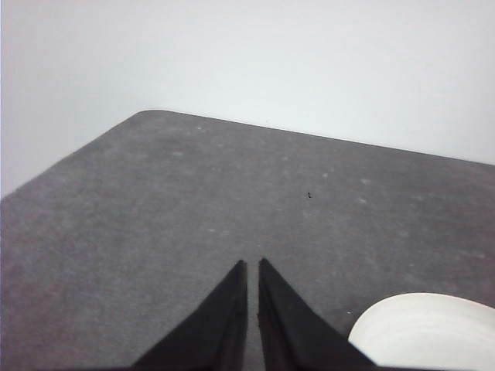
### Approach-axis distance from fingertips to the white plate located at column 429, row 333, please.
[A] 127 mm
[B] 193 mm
[A] 127 mm

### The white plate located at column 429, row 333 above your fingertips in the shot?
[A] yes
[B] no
[B] no

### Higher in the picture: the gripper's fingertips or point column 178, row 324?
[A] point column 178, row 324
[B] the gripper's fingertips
[B] the gripper's fingertips

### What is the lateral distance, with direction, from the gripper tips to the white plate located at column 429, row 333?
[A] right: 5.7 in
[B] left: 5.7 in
[A] right: 5.7 in

